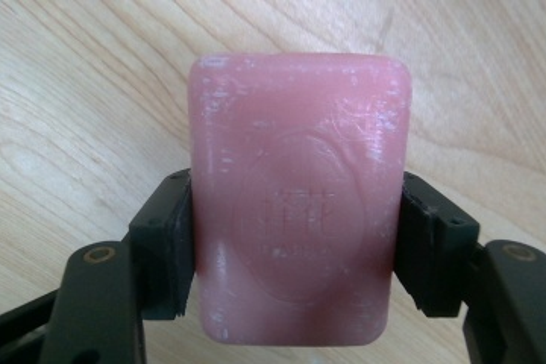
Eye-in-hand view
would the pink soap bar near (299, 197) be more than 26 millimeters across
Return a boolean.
true

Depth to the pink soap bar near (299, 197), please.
77 millimeters, roughly.

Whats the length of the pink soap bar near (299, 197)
Roughly 71 millimeters.

